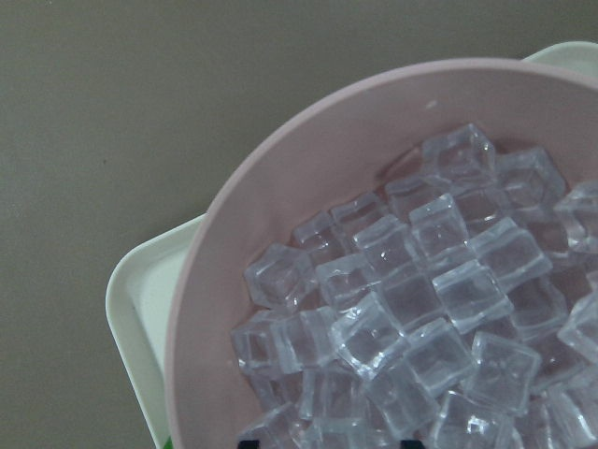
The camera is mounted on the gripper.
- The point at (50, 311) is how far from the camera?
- 262 millimeters
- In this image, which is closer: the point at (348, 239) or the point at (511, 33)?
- The point at (348, 239)
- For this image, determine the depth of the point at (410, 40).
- 246 millimeters
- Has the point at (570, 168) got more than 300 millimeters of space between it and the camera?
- No
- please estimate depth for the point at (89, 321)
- 259 millimeters
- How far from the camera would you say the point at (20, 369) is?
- 262 millimeters
